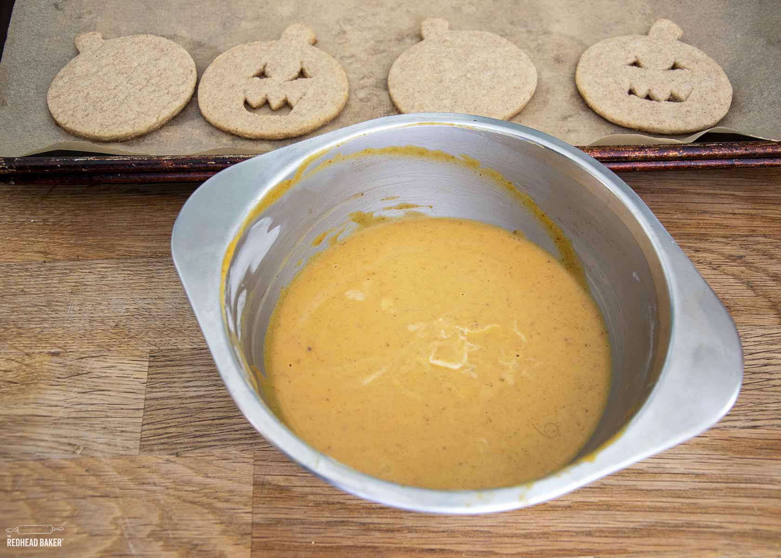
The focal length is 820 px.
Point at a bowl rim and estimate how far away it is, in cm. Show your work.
Location: (616, 453)
Endpoints: (171, 246), (737, 391)
Size in the image = √((737 − 171)² + (391 − 246)²) = 584 px
True size ≈ 21.0 cm
Depth = focal length × true size ÷ size in the image = 820 × 21.0 ÷ 584 = 29.5 cm
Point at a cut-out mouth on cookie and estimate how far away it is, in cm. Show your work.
Location: (661, 93)
Endpoints: (627, 91), (690, 94)
Size in the image = √((690 − 627)² + (94 − 91)²) = 63 px
True size ≈ 3.5 cm
Depth = focal length × true size ÷ size in the image = 820 × 3.5 ÷ 63 = 45.6 cm
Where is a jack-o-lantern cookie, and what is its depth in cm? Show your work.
Location: (654, 82)
Endpoints: (578, 68), (731, 96)
Size in the image = √((731 − 578)² + (96 − 68)²) = 156 px
True size ≈ 8.7 cm
Depth = focal length × true size ÷ size in the image = 820 × 8.7 ÷ 156 = 45.7 cm
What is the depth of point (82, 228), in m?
0.408
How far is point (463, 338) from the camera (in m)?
0.356
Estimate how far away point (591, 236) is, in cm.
36.3
